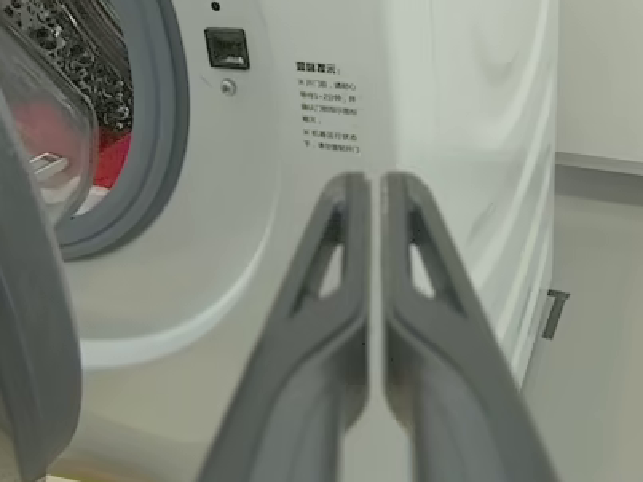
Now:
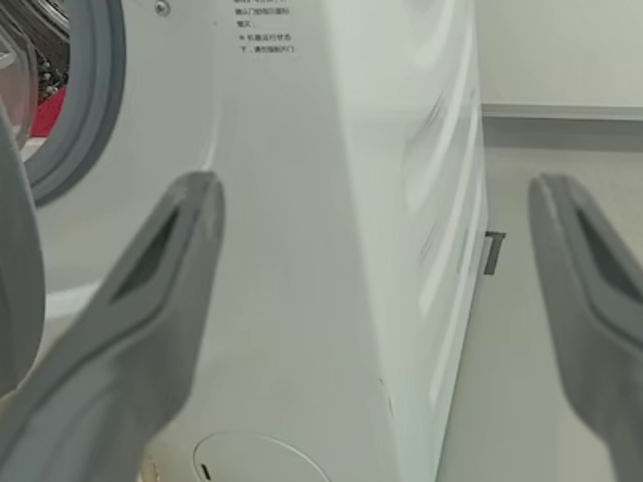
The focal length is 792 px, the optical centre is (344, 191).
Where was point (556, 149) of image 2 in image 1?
[633, 206]
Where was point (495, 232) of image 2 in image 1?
[558, 291]
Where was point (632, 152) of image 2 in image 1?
out of view
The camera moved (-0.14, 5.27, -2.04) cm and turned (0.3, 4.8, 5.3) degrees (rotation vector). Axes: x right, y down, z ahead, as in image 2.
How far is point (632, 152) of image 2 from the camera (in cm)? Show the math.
In image 1: out of view, so can't triangulate
Depth by eye ~ 110.9 cm
